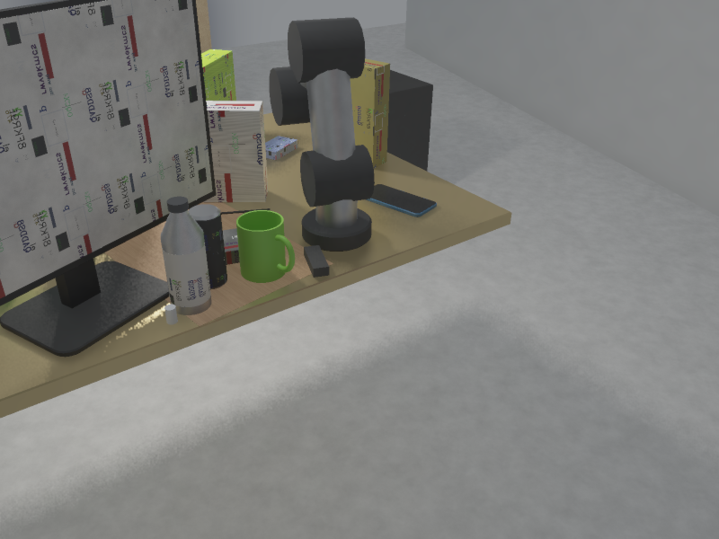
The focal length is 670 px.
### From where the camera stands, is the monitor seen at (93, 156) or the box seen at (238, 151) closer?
The monitor

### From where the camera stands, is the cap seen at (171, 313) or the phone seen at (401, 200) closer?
The cap

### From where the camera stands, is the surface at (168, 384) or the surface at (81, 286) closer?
The surface at (81, 286)

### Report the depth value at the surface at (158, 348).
Approx. 99.3 centimeters

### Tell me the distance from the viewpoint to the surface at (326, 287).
Approx. 115.0 centimeters

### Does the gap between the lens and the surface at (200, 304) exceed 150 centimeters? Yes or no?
No

